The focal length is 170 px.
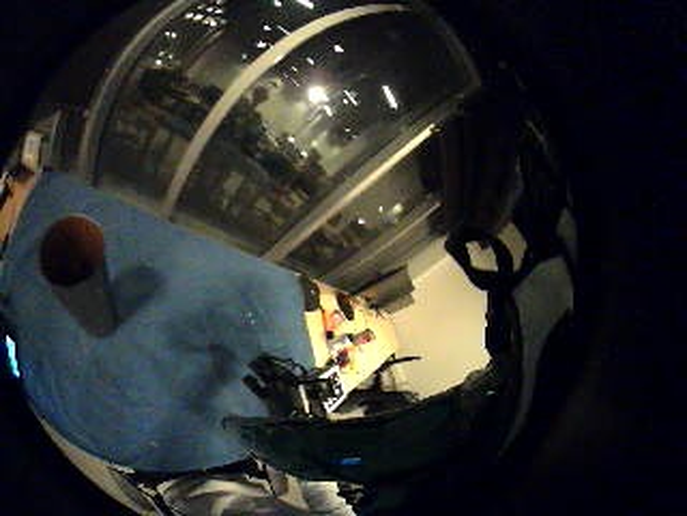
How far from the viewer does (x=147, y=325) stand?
1.049 feet
